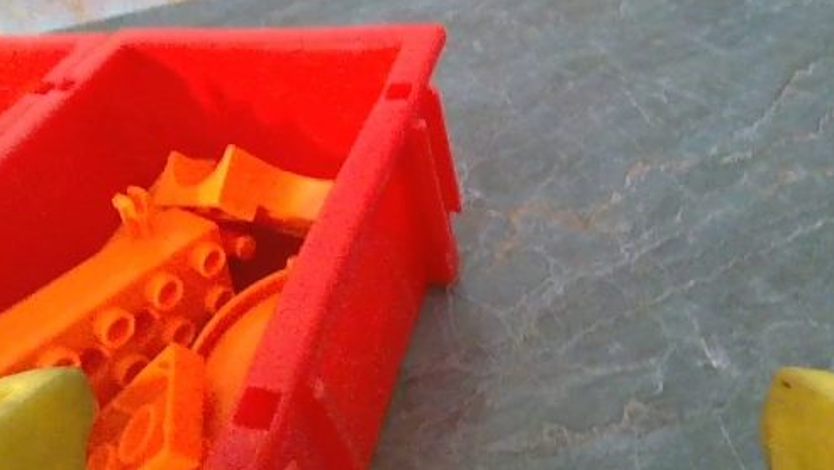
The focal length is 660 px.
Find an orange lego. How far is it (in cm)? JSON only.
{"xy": [239, 187], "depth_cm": 20.0}
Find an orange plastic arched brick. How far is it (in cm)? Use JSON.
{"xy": [107, 314], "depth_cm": 16.8}
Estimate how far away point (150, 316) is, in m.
0.18
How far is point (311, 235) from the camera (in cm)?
13.5
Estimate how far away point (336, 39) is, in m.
0.20
